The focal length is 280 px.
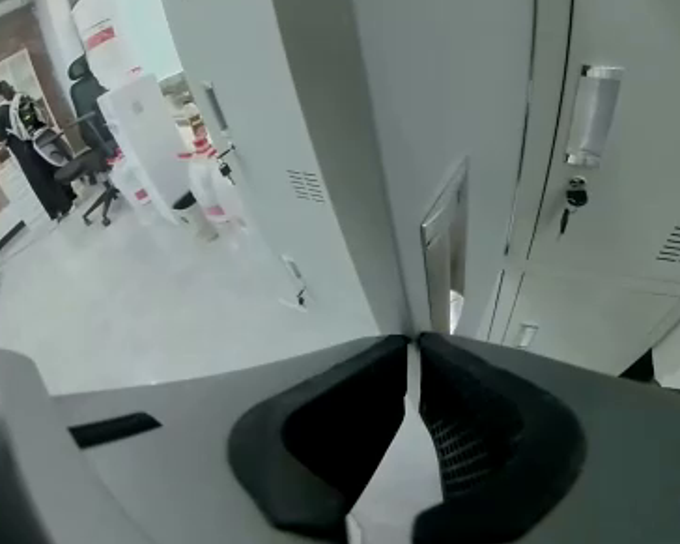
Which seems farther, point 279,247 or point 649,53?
point 279,247

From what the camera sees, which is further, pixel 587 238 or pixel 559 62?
pixel 587 238

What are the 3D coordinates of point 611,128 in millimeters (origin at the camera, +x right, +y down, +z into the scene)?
(248, -121, 159)

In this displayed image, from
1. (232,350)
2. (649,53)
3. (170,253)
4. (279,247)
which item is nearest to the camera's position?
(649,53)

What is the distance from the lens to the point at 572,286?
13.10 inches

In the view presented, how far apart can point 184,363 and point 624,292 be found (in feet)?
4.478

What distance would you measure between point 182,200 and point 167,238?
32.6cm

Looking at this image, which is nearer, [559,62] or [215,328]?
[559,62]

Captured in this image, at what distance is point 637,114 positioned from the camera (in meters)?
0.134

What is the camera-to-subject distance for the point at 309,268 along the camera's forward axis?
736mm

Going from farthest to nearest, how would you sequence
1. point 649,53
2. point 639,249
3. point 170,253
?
point 170,253 → point 639,249 → point 649,53

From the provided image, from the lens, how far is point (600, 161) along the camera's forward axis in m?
0.189

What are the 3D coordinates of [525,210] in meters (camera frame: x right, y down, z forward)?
(0.223, -0.066, 0.287)

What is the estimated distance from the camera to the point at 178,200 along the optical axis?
4.767ft

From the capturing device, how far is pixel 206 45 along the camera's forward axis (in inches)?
14.27

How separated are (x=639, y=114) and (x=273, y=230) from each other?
697mm

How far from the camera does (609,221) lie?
0.228 meters

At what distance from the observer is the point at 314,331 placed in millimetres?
1059

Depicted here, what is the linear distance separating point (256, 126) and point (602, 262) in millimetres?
567

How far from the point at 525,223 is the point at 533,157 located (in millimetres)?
97

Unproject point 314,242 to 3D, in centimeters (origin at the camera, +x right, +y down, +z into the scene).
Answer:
(-5.5, -6.2, 61.6)

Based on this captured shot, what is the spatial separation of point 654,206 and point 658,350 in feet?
1.172

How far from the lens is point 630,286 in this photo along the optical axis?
27.4cm
